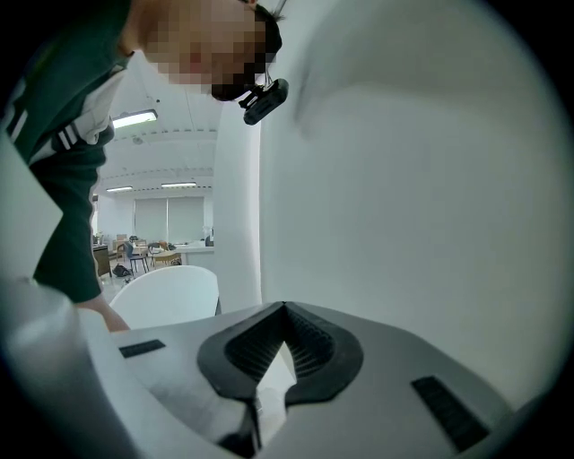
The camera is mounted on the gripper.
Measured from the camera, point (205, 186) is 4.60 m away.
The camera is separated from point (220, 272) by 0.47 m.
Depth comparison of point (193, 165) and point (192, 284): the farther is point (193, 165).
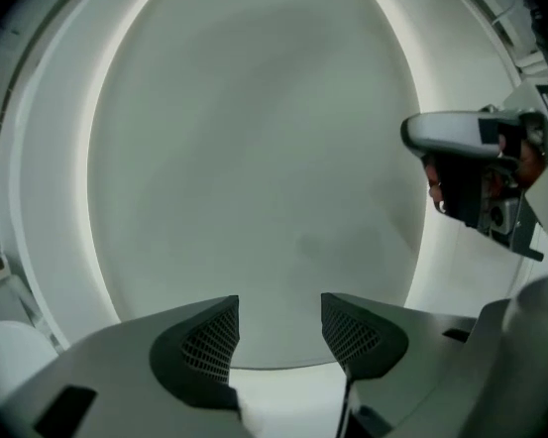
Measured from the camera, point (352, 226) is 0.22 m away.
The camera is separated from point (373, 259) by 0.23 m.
Depth comparison of point (370, 211) and point (163, 269): the farther is point (163, 269).
